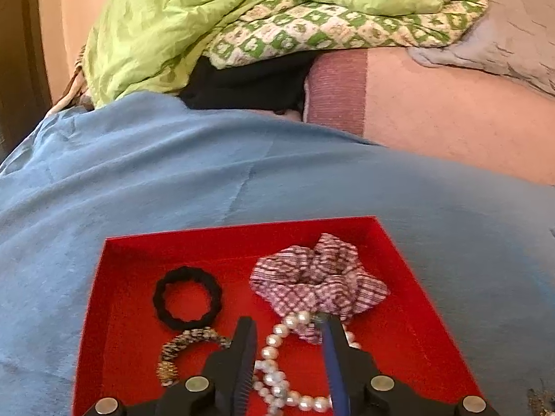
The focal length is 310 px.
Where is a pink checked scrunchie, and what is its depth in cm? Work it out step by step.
Position in the image: (327, 276)
Endpoints: (287, 247), (347, 322)
Apparent size = sqrt((347 - 287)^2 + (322 - 247)^2) = 96 px
Physical size ≈ 7.0 cm
Distance = focal length * physical size / apparent size = 310 * 7.0 / 96 = 22.6 cm
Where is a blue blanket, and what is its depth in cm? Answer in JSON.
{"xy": [478, 261], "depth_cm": 28.3}
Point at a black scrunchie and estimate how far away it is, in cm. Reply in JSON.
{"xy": [181, 274], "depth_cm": 22.9}
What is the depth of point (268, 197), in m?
0.336
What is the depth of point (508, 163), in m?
0.486
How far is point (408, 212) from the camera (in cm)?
34.0
